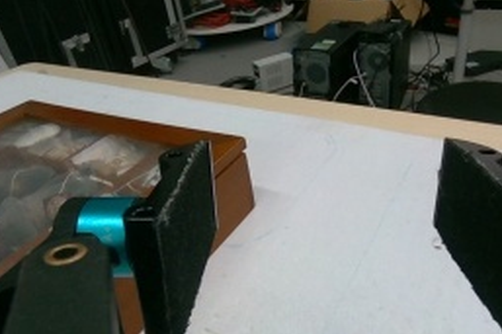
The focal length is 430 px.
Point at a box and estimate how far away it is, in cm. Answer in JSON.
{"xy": [346, 2], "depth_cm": 237.2}
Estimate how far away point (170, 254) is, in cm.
8.3
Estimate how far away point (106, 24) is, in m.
1.522
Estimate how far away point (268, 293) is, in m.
0.273
